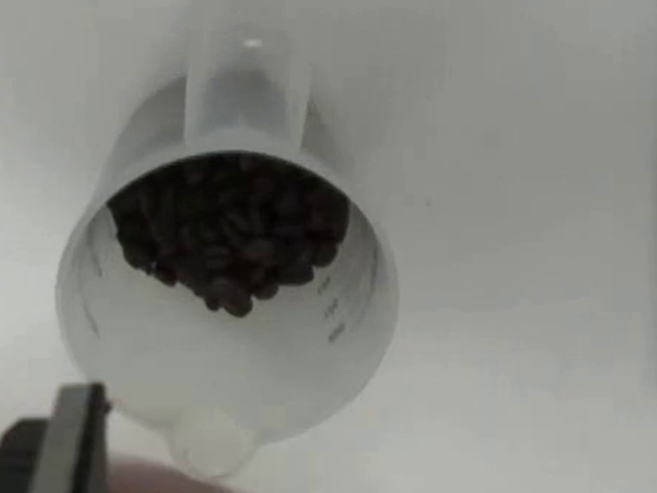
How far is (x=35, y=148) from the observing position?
0.33 metres

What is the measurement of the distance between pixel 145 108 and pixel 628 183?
152mm

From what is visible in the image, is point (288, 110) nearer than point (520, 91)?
Yes

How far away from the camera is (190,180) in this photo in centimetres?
29.4

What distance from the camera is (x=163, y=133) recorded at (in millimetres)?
312

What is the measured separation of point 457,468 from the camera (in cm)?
39.6

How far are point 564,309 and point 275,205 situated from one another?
0.398ft

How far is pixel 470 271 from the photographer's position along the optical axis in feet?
1.18

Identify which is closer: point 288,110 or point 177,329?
point 288,110

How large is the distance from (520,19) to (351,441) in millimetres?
156

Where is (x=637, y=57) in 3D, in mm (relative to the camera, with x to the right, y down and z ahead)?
(89, -55, 332)

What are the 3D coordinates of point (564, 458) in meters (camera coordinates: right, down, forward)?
(0.084, 0.077, 0.398)

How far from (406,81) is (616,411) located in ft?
0.48

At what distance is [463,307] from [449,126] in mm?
65

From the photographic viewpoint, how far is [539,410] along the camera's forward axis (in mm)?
388

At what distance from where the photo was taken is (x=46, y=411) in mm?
368

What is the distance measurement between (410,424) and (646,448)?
8.6cm

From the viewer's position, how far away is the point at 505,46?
32.6 cm

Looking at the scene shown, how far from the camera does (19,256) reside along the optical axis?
0.34 metres

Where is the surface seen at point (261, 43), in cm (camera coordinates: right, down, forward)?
(-2.0, -6.0, 31.8)
